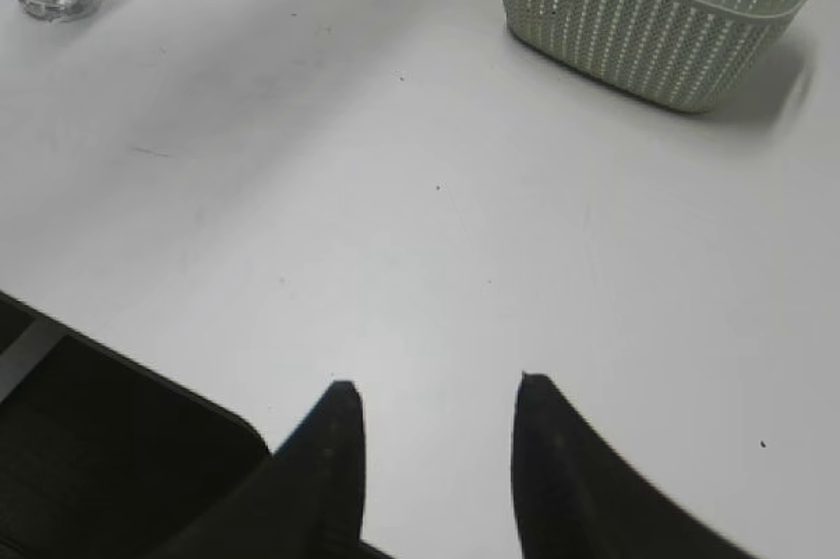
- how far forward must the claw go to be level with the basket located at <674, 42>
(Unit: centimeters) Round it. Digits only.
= 36
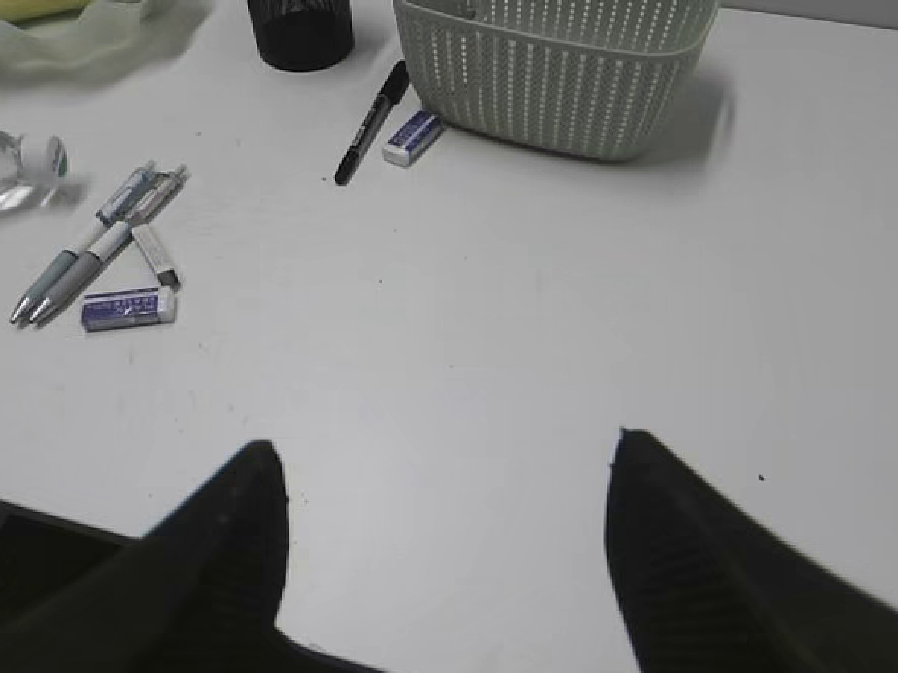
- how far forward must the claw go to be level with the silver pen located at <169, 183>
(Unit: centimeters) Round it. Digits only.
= 40
